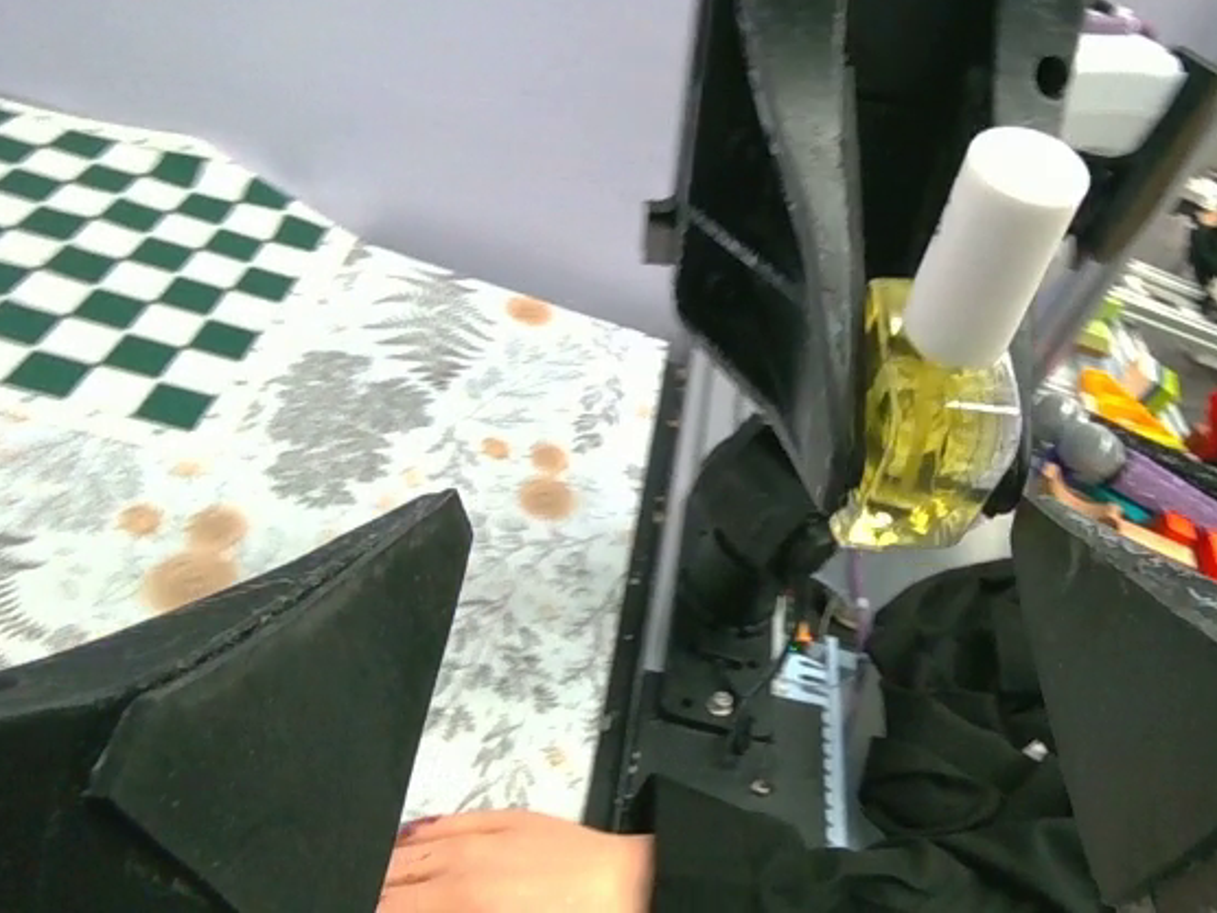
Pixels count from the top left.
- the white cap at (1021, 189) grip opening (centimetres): 1.5
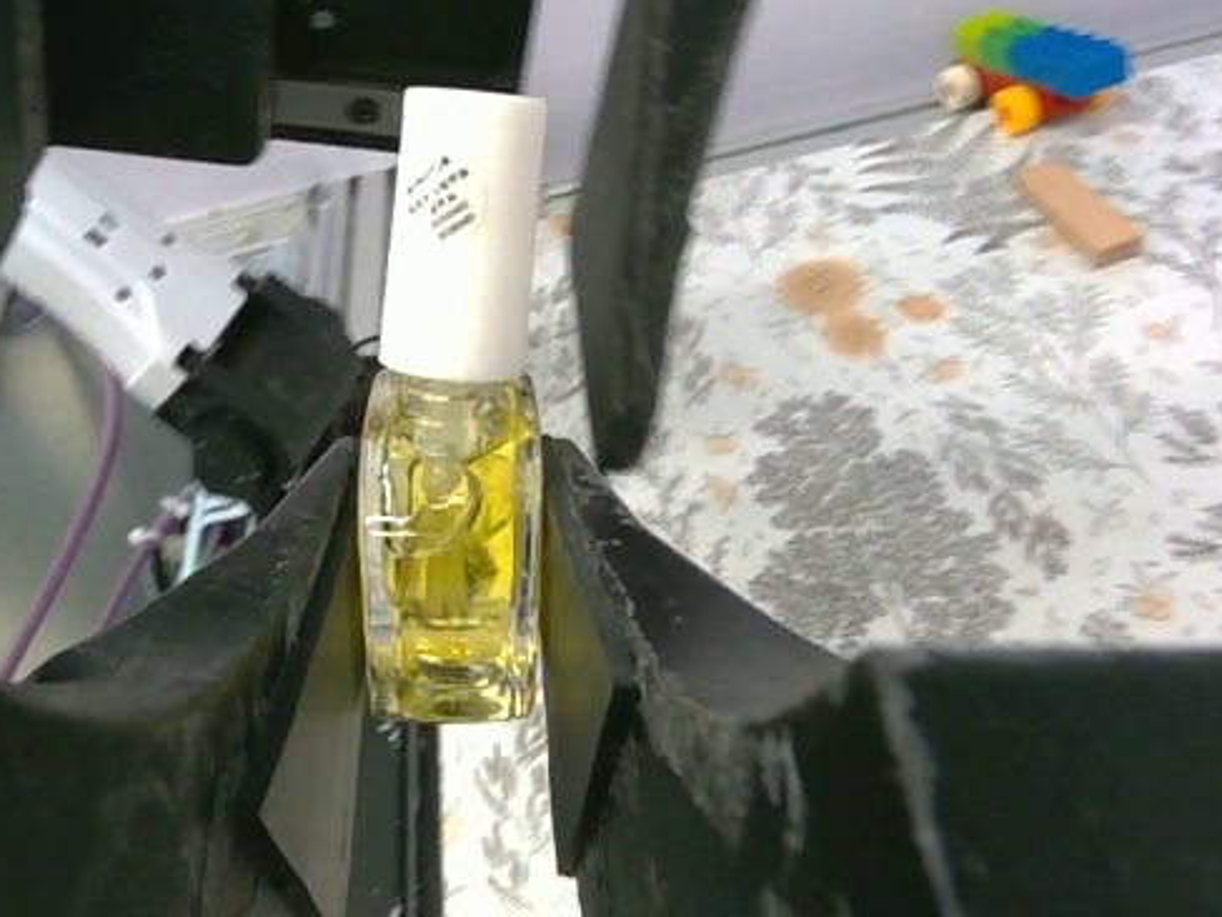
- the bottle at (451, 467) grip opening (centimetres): 1.8
